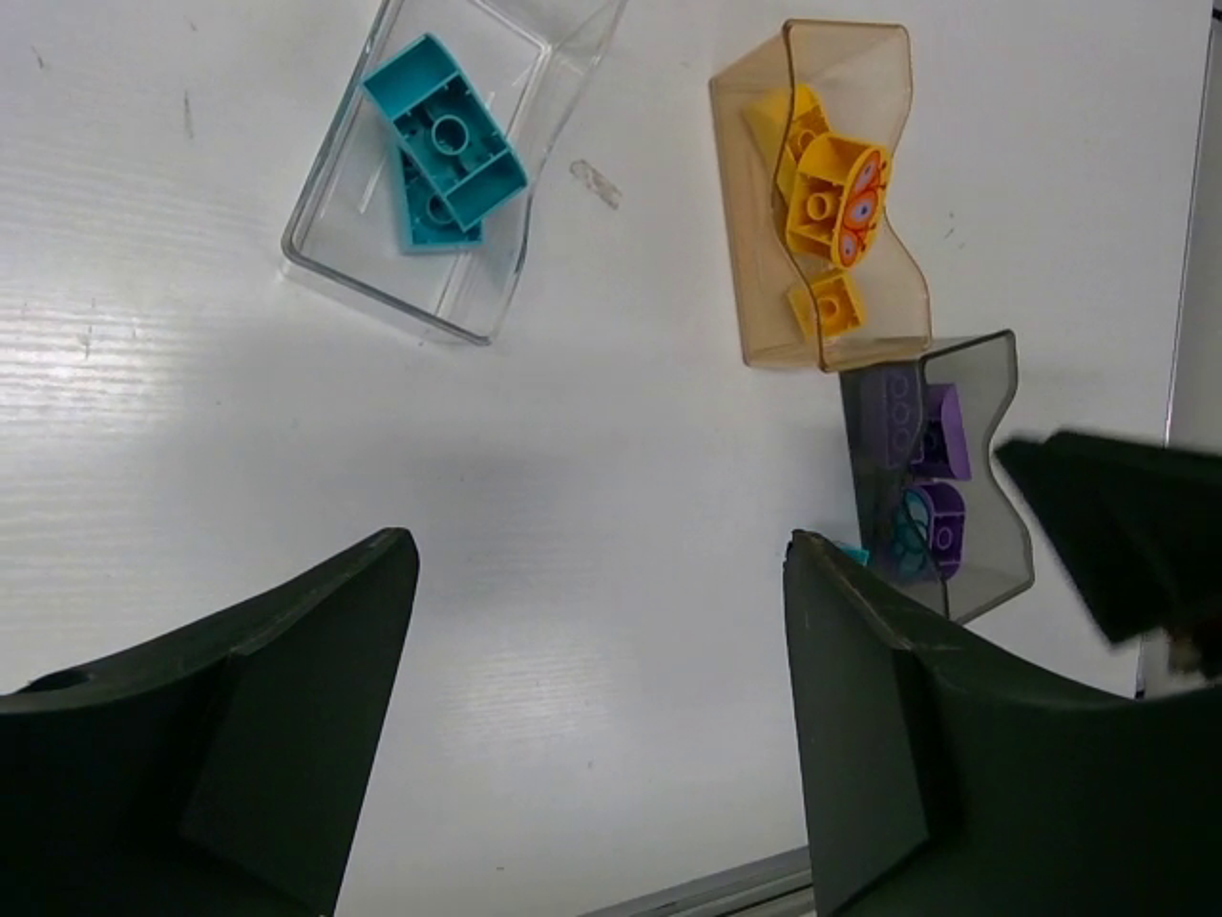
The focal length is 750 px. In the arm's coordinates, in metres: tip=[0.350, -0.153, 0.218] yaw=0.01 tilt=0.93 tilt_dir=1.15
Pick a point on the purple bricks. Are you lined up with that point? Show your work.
Purple bricks: pixel (930, 430)
Spot straight below the gripper: (369, 475)
Error right in the image ≈ 0.312 m
Error up in the image ≈ 0.019 m
Image right, in the arm's axes = (cos(yaw), sin(yaw)) = (cos(0.01), sin(0.01)) = (1.000, 0.010)
Image up, in the arm's axes = (-sin(yaw), cos(yaw)) = (-0.010, 1.000)
Move = error right × image right + error up × image up = 0.312 × (1.000, 0.010) + 0.019 × (-0.010, 1.000) = (0.312, 0.022) m
New position = tip + move = (0.350, -0.153) + (0.312, 0.022) = (0.662, -0.131) m
Length of the move = √(0.312² + 0.022²) = 0.313 m
Lined up (within 0.02 m)? 0.313 ≥ 0.02, so no
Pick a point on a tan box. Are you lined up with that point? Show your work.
Tan box: pixel (852, 77)
Spot straight below the gripper: (369, 475)
Error right in the image ≈ 0.241 m
Error up in the image ≈ 0.207 m
Image right, in the arm's axes = (cos(yaw), sin(yaw)) = (cos(0.01), sin(0.01)) = (1.000, 0.010)
Image up, in the arm's axes = (-sin(yaw), cos(yaw)) = (-0.010, 1.000)
Move = error right × image right + error up × image up = 0.241 × (1.000, 0.010) + 0.207 × (-0.010, 1.000) = (0.239, 0.209) m
New position = tip + move = (0.350, -0.153) + (0.239, 0.209) = (0.589, 0.056) m
Length of the move = √(0.239² + 0.209²) = 0.317 m
Lined up (within 0.02 m)? 0.317 ≥ 0.02, so no
